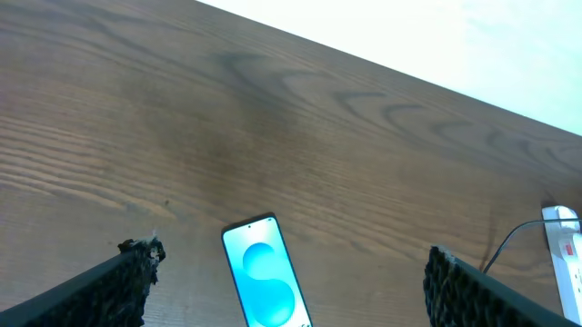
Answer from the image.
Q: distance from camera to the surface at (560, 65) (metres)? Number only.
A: 0.516
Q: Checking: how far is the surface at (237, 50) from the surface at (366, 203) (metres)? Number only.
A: 0.321
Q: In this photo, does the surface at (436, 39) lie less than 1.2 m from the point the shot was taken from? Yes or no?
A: Yes
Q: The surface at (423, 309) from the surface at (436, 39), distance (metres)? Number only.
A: 0.434
